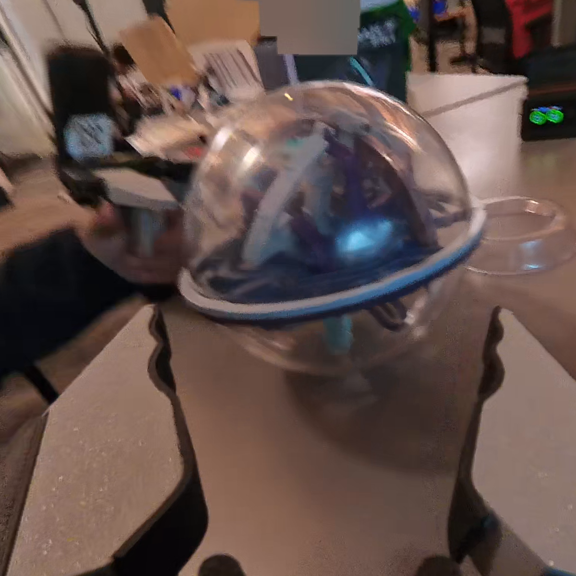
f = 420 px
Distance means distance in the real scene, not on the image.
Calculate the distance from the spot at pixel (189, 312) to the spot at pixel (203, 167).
0.193 metres.
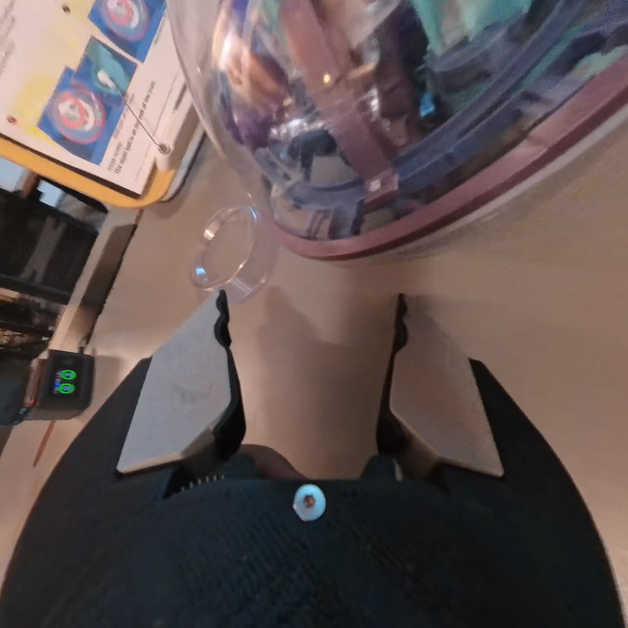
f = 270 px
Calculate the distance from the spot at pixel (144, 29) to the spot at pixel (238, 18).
0.365 metres.
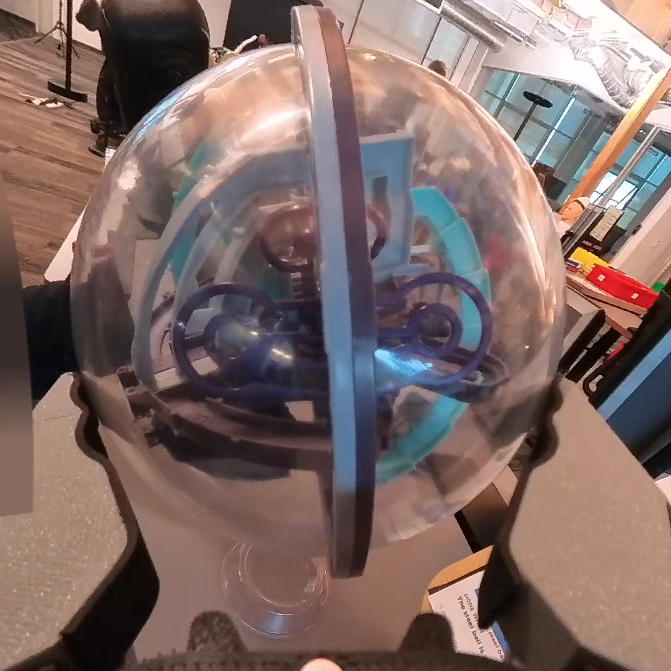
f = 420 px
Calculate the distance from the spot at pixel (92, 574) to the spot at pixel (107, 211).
0.084 metres.
